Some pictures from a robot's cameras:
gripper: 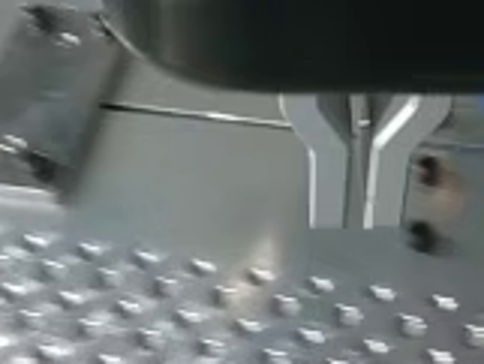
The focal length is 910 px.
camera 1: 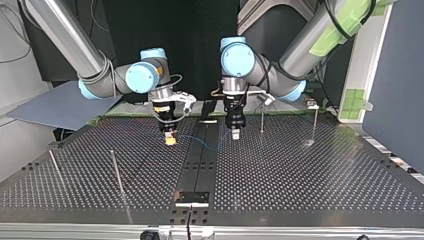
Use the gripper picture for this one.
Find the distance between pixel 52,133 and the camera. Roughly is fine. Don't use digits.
thirty-five centimetres
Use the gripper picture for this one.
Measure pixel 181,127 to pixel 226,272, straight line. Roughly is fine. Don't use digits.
seven centimetres
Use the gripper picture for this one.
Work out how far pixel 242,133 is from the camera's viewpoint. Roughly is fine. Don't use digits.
thirty-five centimetres
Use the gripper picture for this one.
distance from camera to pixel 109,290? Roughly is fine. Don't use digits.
thirty centimetres
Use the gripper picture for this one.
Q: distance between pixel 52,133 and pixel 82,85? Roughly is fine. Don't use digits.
three centimetres
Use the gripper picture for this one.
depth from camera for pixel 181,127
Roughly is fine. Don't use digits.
thirty-five centimetres
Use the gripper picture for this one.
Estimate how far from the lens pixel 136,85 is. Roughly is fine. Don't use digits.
thirty-seven centimetres
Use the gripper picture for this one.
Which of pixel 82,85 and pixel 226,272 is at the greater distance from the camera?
pixel 82,85
